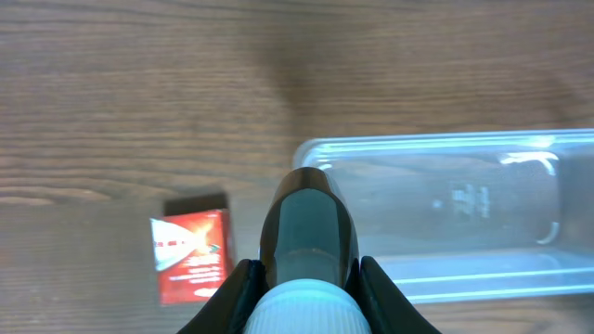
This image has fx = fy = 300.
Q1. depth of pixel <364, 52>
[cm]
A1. 34.6

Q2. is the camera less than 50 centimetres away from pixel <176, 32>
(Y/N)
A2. Y

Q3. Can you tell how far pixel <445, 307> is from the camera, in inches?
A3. 13.2

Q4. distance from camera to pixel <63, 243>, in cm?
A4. 32.2

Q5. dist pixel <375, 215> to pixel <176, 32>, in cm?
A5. 30.5

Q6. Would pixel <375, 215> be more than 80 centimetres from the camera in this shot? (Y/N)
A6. N

